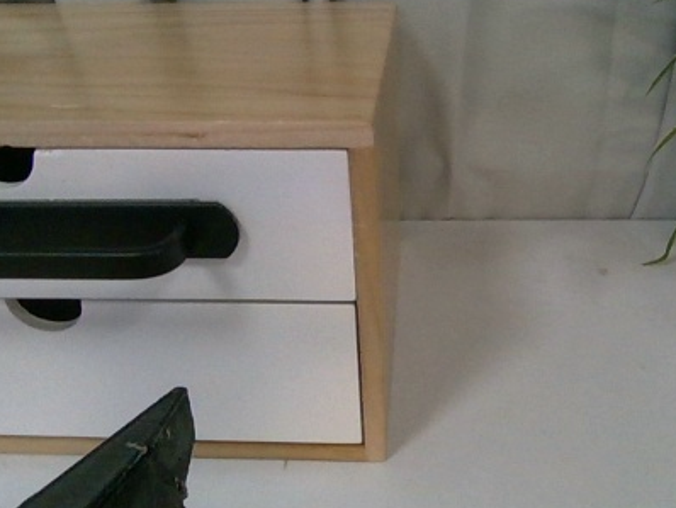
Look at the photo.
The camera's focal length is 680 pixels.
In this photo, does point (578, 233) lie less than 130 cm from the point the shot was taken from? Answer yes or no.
yes

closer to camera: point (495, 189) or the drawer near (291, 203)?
the drawer near (291, 203)

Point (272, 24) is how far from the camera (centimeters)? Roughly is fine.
~46 cm

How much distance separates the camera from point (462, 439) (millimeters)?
~400 mm

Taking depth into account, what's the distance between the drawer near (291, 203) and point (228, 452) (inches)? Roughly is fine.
~7 in

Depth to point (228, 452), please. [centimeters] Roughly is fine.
~40 cm

